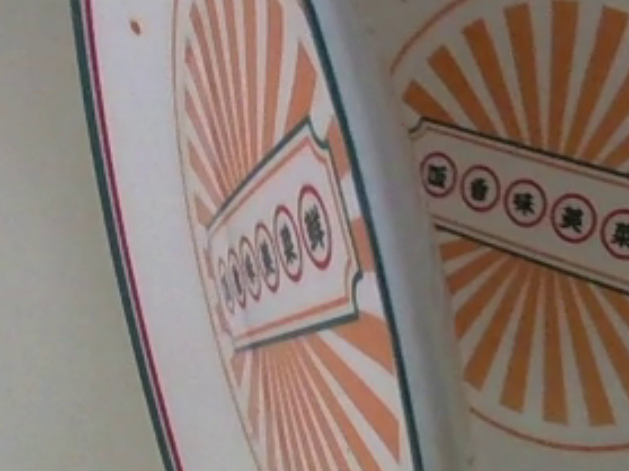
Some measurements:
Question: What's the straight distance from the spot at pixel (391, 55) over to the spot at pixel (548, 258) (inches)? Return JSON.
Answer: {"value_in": 2.7}

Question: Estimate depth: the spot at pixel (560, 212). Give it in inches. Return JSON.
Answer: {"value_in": 8.2}

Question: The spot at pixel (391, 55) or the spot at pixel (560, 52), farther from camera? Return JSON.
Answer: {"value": "spot at pixel (391, 55)"}

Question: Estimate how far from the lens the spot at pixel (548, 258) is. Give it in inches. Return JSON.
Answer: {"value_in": 8.4}

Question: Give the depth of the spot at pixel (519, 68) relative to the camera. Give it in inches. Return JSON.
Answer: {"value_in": 8.3}

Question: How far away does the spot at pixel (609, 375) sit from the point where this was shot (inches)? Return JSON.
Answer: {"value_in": 8.1}

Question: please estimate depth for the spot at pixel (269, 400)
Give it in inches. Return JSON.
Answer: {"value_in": 6.8}

